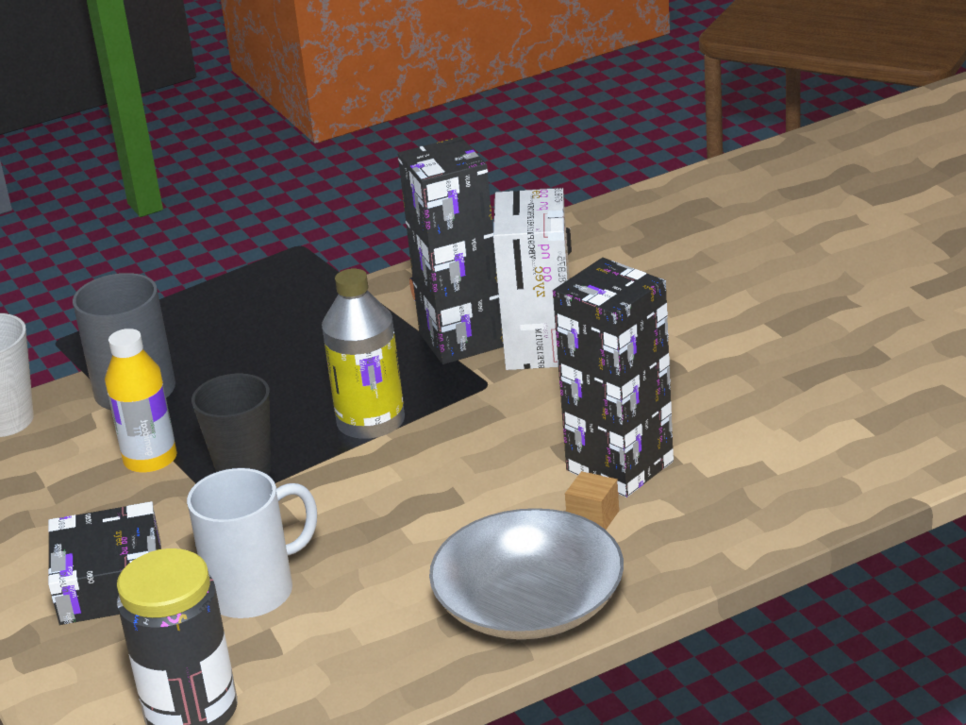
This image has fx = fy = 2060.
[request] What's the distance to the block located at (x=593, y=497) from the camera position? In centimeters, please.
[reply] 182 centimetres
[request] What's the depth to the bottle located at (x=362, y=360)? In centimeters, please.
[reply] 194 centimetres
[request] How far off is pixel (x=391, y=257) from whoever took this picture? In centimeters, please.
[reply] 388 centimetres
